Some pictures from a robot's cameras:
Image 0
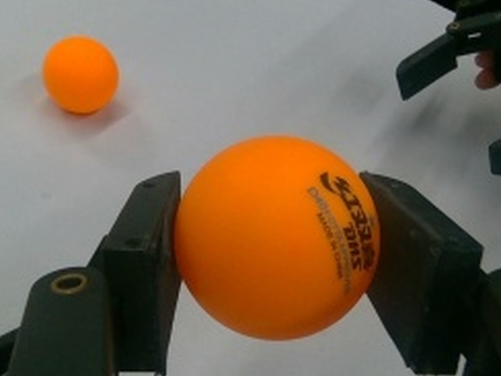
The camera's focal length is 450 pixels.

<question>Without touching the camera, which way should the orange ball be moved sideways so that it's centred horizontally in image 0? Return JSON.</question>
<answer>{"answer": "right"}</answer>
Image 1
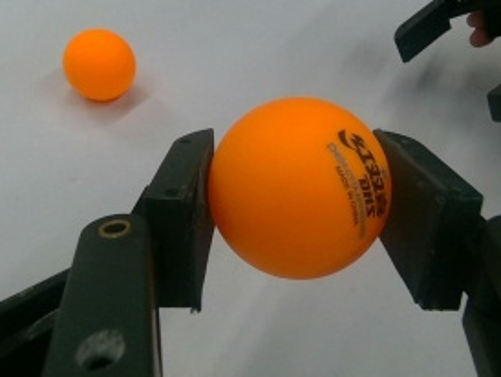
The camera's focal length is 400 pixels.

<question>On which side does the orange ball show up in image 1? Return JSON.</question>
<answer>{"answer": "left"}</answer>
